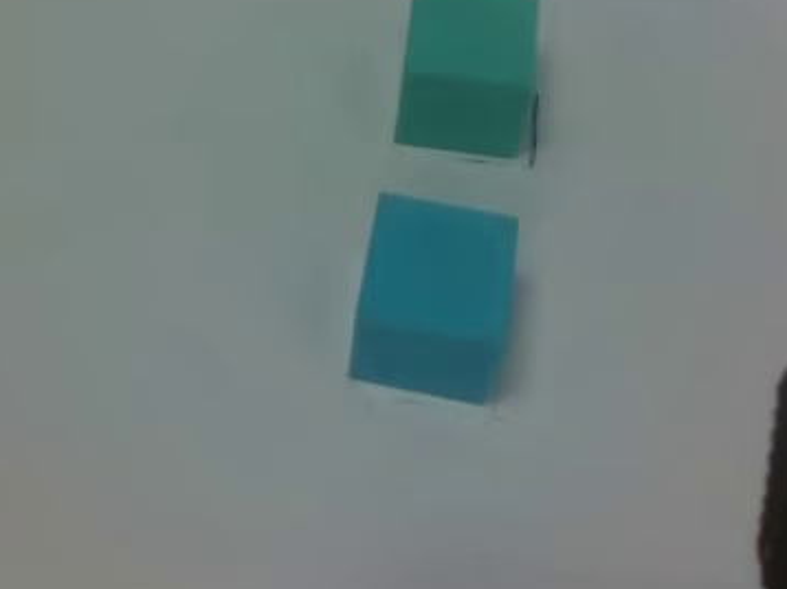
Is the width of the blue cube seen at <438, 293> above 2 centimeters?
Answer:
Yes.
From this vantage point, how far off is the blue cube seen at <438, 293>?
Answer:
About 35.9 centimeters.
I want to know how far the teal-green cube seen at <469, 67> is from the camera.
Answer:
About 40.9 centimeters.
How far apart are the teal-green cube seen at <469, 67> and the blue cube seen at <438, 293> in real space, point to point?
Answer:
About 8.1 centimeters.
